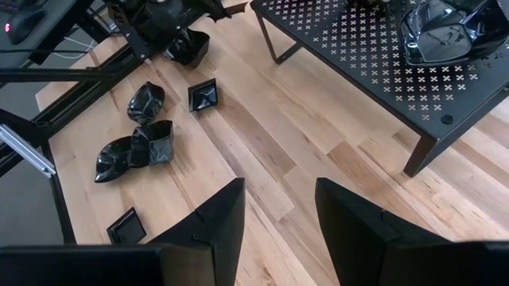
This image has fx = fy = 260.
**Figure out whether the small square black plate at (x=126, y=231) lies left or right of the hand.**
left

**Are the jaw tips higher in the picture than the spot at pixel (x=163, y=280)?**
yes

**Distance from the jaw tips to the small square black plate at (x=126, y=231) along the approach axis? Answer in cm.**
26.8

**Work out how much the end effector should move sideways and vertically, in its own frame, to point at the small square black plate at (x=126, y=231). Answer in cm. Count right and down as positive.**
-24.5, 24.6

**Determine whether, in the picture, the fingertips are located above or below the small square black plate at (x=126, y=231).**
above

